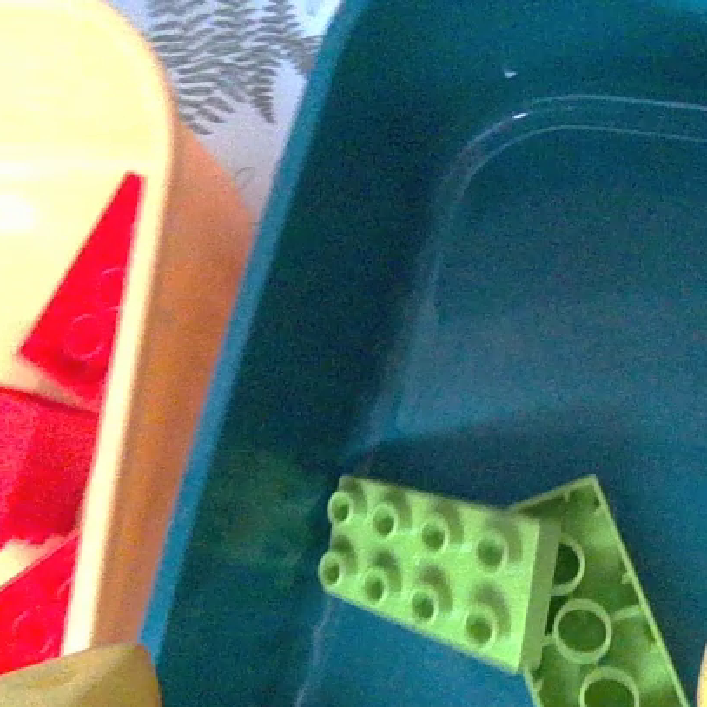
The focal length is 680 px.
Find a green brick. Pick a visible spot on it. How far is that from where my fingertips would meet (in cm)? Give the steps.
Where the fingertips would meet: at (428, 674), depth ≈ 9.3 cm
Green brick: at (459, 572), depth ≈ 15.2 cm
Ahead = object depth − fingertip depth = 15.2 − 9.3 = 5.9 cm
Right of the fingertips ≈ 0.8 cm
Down from the fingertips ≈ -0.1 cm
Distance = √(ahead² + right² + down²) = √(5.9² + 0.8² + (-0.1)²) = 6.0 cm
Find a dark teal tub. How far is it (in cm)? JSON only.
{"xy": [641, 244], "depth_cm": 18.3}
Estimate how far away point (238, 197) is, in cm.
20.3
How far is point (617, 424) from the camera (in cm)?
17.9
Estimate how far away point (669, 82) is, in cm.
17.5
